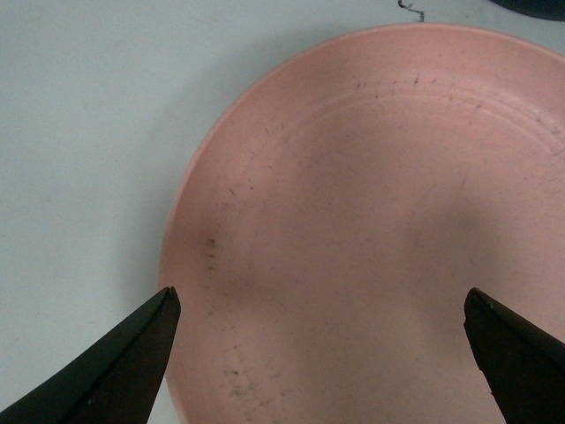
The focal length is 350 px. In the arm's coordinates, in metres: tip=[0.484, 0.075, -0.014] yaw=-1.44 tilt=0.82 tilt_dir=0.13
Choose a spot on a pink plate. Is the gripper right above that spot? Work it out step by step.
Pink plate: pixel (371, 230)
Going straight down, the gripper lands at: (299, 302)
Error right in the picture ≈ 0.034 m
Error up in the picture ≈ 0.033 m
Picture right, in the arm's axes = (cos(yaw), sin(yaw)) = (cos(-1.44), sin(-1.44)) = (0.130, -0.991)
Picture up, in the arm's axes = (-sin(yaw), cos(yaw)) = (0.991, 0.130)
Move = error right × picture right + error up × picture up = 0.034 × (0.130, -0.991) + 0.033 × (0.991, 0.130) = (0.037, -0.029) m
New position = tip + move = (0.484, 0.075) + (0.037, -0.029) = (0.521, 0.046) m
Length of the move = √(0.037² + (-0.029)²) = 0.047 m
Lined up (within 0.02 m)? 0.047 ≥ 0.02, so no
